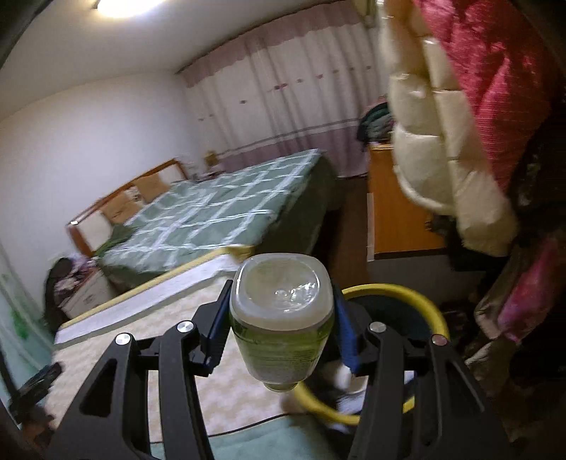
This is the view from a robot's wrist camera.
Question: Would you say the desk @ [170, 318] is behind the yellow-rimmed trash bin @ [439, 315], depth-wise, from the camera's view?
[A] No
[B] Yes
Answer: [B]

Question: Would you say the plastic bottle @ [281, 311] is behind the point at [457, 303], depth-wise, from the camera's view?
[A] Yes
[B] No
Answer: [B]

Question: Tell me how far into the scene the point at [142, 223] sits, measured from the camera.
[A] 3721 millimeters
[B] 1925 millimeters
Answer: [B]

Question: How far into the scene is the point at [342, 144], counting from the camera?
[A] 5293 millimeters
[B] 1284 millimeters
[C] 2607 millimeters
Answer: [C]

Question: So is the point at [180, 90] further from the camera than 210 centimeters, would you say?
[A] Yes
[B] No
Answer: [A]

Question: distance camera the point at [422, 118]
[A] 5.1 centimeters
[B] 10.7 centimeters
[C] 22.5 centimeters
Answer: [C]

